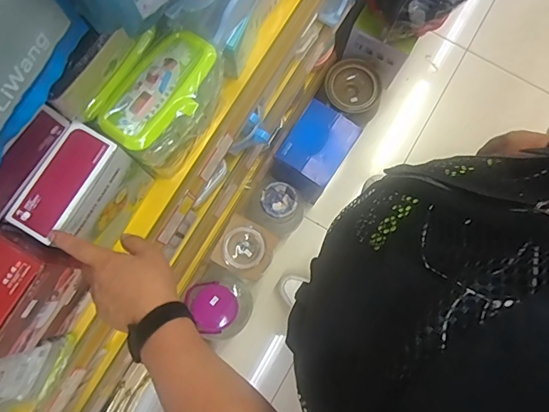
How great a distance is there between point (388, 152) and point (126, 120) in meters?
1.16

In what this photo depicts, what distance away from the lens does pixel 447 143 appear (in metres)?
1.54

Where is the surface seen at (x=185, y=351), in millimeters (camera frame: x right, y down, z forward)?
(-81, 134, 397)

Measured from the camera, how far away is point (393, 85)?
5.053 ft

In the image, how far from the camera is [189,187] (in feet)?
2.33

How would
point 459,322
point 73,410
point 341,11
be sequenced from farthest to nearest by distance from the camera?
point 341,11, point 73,410, point 459,322

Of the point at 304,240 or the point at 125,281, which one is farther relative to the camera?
the point at 304,240

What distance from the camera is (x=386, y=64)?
4.578 ft

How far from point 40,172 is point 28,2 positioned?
0.24m

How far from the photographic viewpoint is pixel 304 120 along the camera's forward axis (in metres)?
1.23

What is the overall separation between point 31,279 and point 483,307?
1.396ft

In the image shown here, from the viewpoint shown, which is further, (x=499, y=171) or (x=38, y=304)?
(x=38, y=304)

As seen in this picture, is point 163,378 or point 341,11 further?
point 341,11

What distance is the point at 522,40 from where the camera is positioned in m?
1.62

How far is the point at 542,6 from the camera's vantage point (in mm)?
1688

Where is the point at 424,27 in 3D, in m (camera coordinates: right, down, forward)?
(0.412, -0.490, 1.188)

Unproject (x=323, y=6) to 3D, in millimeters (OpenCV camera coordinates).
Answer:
(116, -474, 1026)

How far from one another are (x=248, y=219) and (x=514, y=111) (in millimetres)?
1057

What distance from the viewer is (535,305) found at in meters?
0.20

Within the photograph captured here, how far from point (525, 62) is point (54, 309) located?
1712 millimetres

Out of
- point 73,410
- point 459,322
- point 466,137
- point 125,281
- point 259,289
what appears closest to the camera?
point 459,322

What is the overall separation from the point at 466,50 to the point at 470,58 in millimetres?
30

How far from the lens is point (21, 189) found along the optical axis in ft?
1.63
